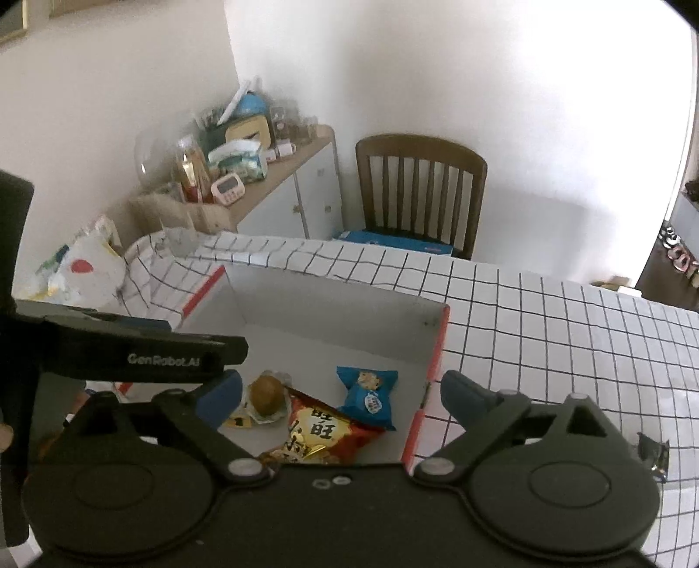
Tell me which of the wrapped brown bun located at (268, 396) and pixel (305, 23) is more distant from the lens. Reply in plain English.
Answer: Given the wrapped brown bun located at (268, 396) and pixel (305, 23), the farther one from the lens is pixel (305, 23).
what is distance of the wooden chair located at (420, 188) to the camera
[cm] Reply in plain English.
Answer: The z-distance from the camera to the wooden chair located at (420, 188) is 102.5 cm.
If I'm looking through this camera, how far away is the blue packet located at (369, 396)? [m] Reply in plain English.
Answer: The estimated depth of the blue packet located at (369, 396) from the camera is 0.302 m.
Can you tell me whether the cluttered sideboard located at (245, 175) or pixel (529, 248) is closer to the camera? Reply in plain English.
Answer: Weighing the cluttered sideboard located at (245, 175) against pixel (529, 248) for camera distance, the nearer is the cluttered sideboard located at (245, 175).
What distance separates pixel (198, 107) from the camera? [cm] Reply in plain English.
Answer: Pixel (198, 107) sits 82.8 cm from the camera.
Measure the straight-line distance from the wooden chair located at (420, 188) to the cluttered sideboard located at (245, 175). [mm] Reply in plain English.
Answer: The actual distance between the wooden chair located at (420, 188) and the cluttered sideboard located at (245, 175) is close to 578 mm.
